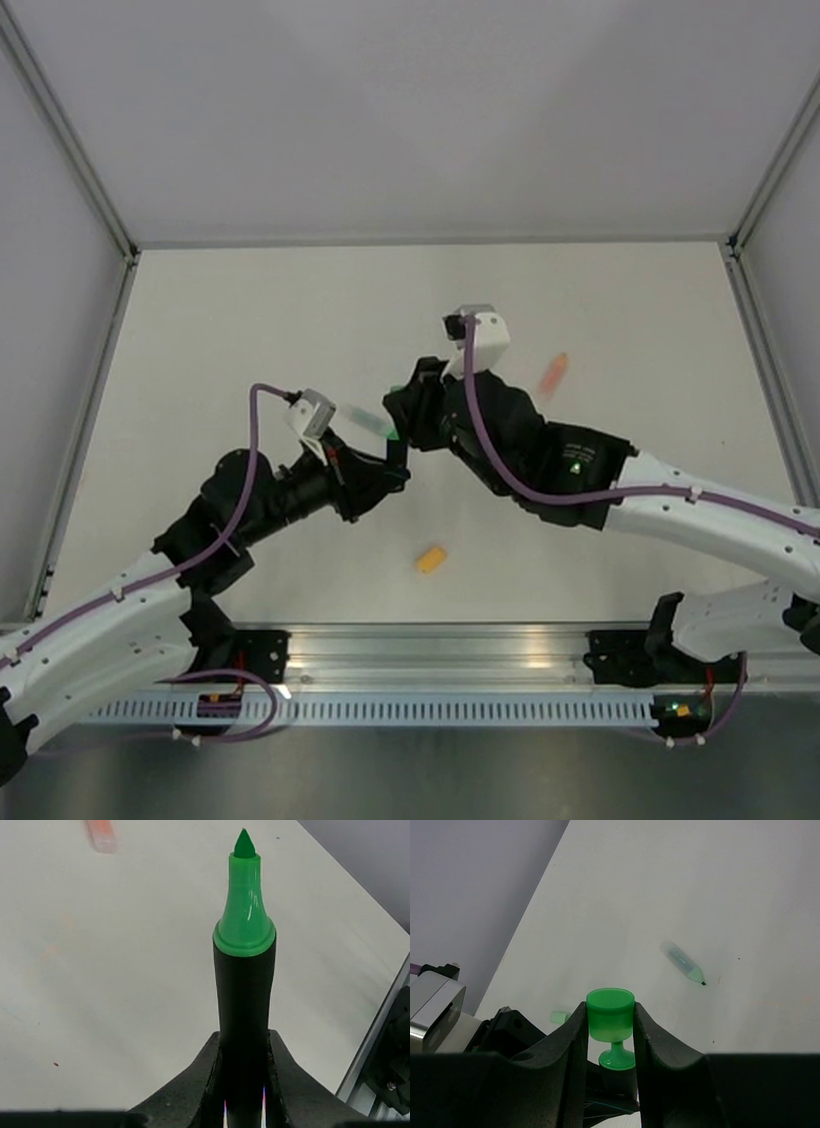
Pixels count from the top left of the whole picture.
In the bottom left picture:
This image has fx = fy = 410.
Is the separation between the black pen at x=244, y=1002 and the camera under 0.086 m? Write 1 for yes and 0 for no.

0

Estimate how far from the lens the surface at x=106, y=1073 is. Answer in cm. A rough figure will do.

33

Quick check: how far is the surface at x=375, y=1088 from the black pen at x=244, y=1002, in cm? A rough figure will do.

40

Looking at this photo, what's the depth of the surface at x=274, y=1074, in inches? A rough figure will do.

4

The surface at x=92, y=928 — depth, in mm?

397

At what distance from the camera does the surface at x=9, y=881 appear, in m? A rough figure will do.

0.38

